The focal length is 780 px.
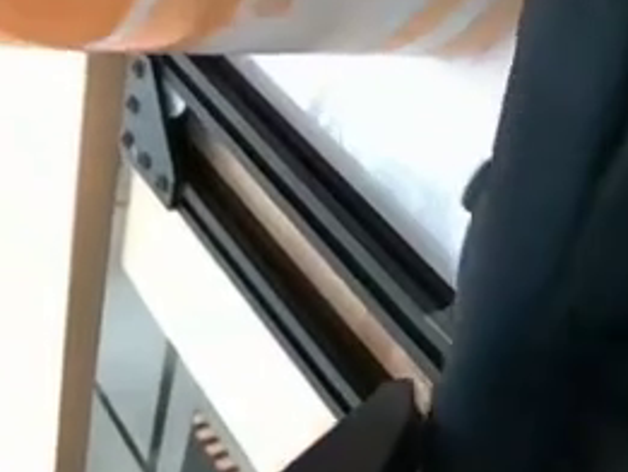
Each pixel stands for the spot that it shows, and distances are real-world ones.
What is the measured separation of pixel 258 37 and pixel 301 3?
0.013 m

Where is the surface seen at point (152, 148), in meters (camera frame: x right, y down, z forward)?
(-0.077, -0.042, 0.399)

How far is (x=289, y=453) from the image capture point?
366 mm

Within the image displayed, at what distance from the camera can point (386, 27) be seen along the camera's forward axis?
0.200m

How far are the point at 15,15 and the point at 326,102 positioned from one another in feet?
0.586

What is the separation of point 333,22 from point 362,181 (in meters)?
0.121

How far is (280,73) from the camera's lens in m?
0.346

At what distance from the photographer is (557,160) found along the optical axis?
8.5cm

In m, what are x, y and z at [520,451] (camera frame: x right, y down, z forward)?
(0.025, 0.026, 0.091)

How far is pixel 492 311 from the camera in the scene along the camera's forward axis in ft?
0.292

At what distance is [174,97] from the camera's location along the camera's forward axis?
1.267 feet

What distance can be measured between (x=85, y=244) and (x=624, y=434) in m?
0.512

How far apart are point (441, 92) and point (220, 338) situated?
0.198 m

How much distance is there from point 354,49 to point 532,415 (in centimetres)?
13.6

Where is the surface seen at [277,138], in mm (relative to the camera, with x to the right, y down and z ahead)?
(-14, -40, 333)

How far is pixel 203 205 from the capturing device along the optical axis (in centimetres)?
38.1

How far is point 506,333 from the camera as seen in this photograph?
0.291ft

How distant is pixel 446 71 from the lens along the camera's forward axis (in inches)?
10.35
